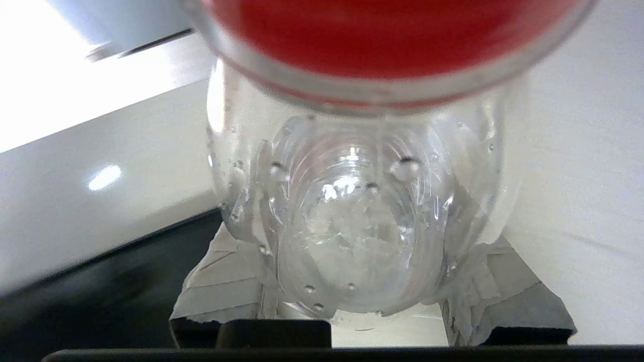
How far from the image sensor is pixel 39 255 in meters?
0.390

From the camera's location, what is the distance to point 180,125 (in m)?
0.432

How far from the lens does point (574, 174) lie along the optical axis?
1.236ft

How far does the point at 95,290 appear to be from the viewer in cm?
37.0

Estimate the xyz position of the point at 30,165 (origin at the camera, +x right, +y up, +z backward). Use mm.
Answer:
(-391, 22, -423)

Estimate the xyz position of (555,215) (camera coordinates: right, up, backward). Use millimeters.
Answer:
(261, -39, -364)

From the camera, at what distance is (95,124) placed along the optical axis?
0.433 m

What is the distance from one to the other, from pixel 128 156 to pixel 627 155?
0.615 m

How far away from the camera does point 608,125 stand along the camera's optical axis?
0.392m

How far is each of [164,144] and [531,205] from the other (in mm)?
459

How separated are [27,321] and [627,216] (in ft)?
2.240

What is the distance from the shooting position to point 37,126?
0.445m

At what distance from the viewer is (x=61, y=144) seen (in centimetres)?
42.9

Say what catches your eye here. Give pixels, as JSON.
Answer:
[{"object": "bottle", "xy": [361, 210]}]

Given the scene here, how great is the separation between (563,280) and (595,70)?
10.97 inches
